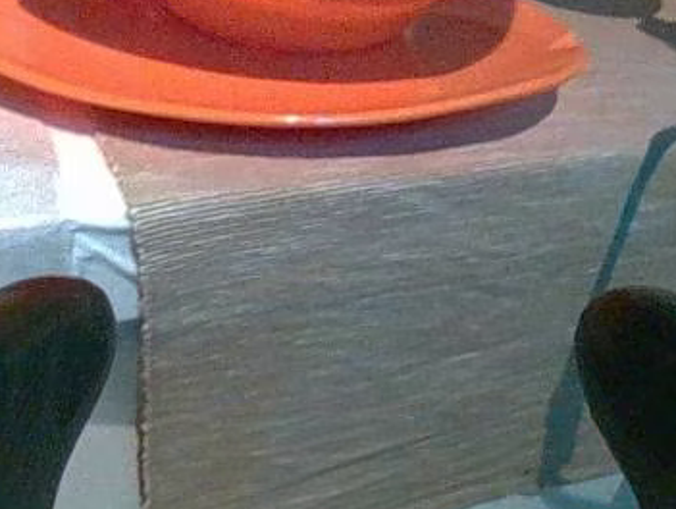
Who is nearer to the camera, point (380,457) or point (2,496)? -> point (2,496)
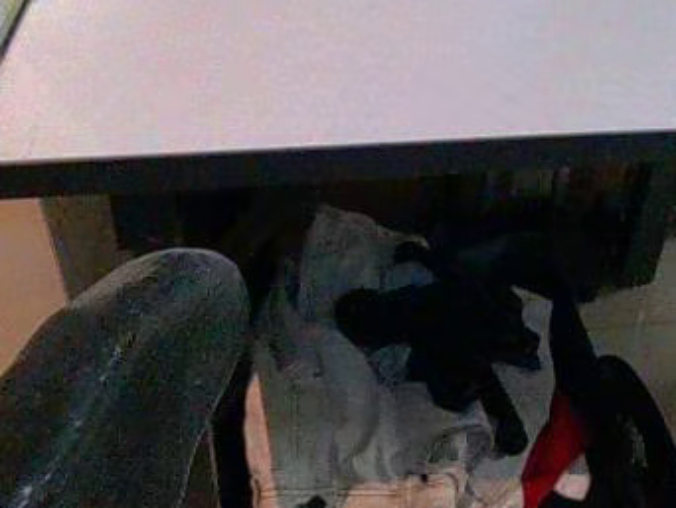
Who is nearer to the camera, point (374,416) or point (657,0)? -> point (657,0)
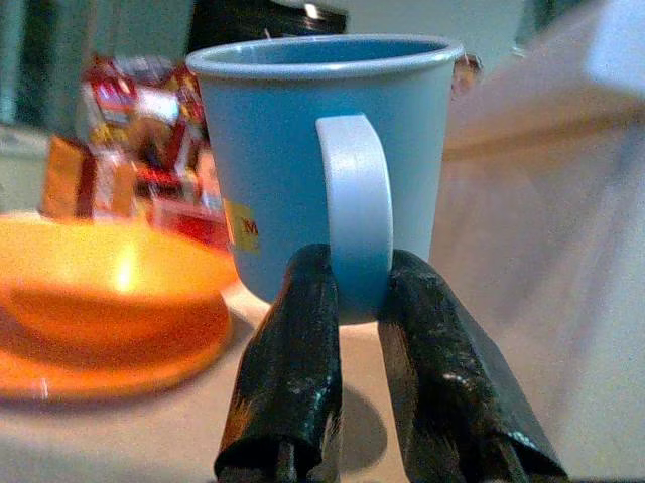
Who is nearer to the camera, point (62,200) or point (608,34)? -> point (608,34)
